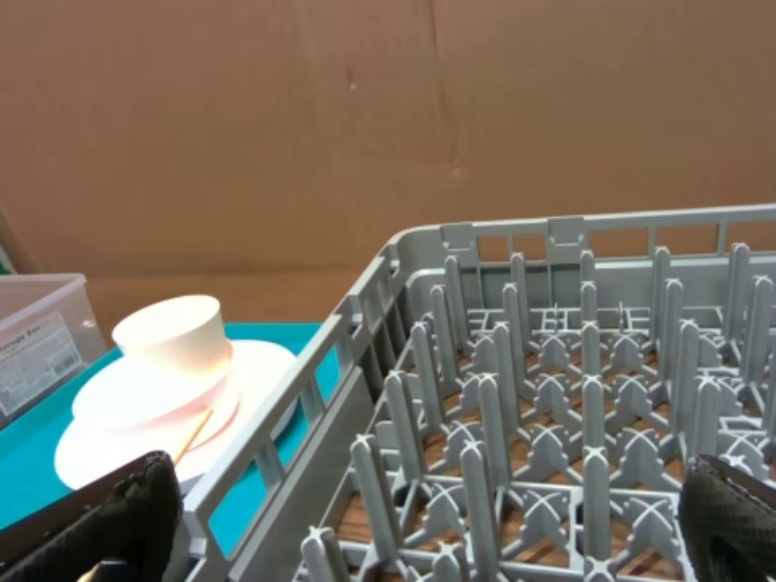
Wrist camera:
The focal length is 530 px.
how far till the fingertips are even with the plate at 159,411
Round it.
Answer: 0.22 m
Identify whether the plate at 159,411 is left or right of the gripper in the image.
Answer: left
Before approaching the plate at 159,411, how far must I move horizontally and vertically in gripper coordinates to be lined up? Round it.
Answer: left by 0.19 m, down by 0.16 m
